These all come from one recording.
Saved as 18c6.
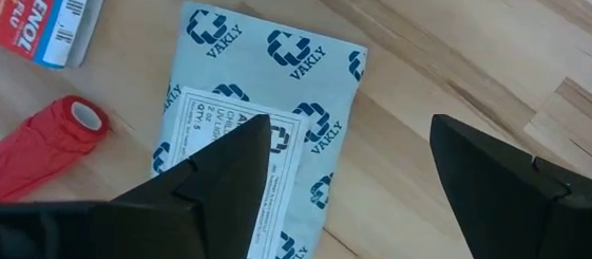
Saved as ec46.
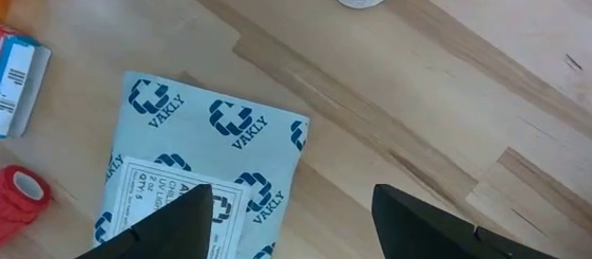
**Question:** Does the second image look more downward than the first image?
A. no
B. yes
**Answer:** A.

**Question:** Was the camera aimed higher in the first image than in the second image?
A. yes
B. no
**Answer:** B.

